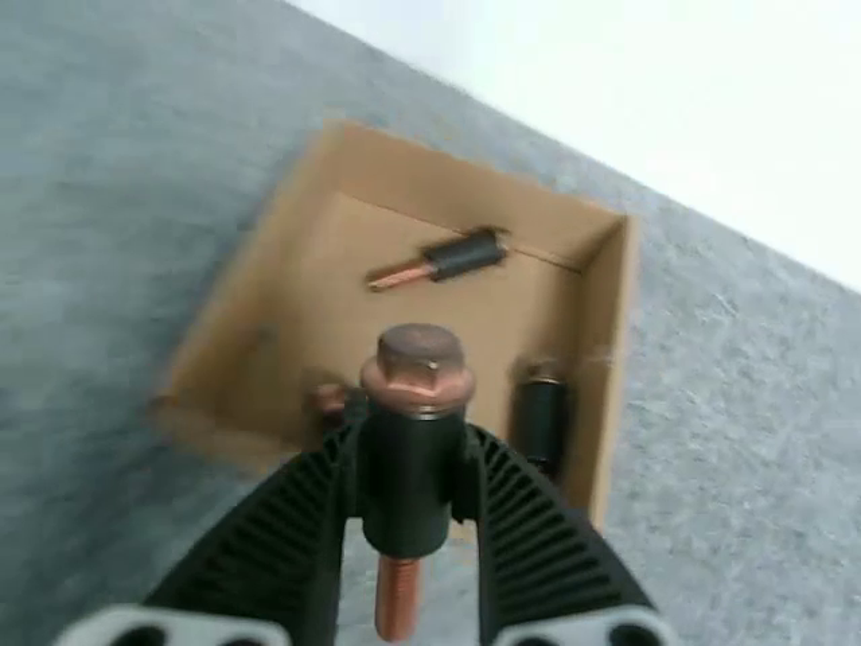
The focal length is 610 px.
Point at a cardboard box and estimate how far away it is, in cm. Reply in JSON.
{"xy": [369, 195], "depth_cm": 30.7}
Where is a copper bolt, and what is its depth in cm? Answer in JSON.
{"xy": [396, 618], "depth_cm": 12.9}
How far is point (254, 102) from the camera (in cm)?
33.8
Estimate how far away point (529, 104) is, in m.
0.365
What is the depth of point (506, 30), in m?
0.340
